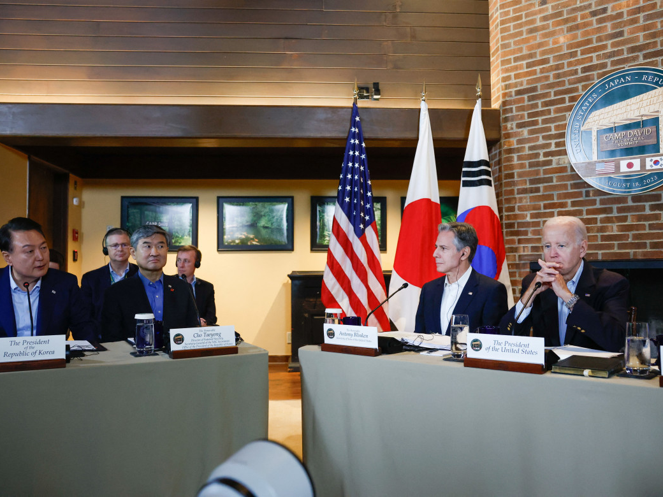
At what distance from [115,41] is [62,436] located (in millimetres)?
3735

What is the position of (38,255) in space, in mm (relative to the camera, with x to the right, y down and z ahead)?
(-1400, 32, 2293)

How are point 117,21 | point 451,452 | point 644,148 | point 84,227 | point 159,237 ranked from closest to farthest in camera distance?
1. point 451,452
2. point 159,237
3. point 644,148
4. point 117,21
5. point 84,227

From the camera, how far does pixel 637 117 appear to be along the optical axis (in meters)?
3.32

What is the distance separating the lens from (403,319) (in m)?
3.75

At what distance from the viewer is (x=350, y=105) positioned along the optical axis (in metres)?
4.27

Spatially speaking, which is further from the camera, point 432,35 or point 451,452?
point 432,35

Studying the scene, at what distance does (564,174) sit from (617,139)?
40 centimetres

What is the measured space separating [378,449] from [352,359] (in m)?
0.34

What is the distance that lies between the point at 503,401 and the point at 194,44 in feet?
13.1

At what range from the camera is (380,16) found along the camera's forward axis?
4.32m

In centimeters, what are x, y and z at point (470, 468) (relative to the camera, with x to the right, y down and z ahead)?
(44, 70, 152)

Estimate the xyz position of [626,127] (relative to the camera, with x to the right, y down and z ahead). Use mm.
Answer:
(2057, -841, 3353)

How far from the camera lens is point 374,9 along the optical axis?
4.32 metres

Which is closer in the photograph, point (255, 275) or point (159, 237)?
point (159, 237)

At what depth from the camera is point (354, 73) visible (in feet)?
14.2

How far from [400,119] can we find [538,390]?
295cm

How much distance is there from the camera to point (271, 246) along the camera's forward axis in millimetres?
5354

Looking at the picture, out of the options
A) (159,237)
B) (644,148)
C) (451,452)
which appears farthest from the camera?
(644,148)

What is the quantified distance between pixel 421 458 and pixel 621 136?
2.88 m

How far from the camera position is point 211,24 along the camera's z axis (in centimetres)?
427

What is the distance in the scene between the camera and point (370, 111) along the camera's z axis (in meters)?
3.99

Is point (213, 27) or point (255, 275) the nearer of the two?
point (213, 27)
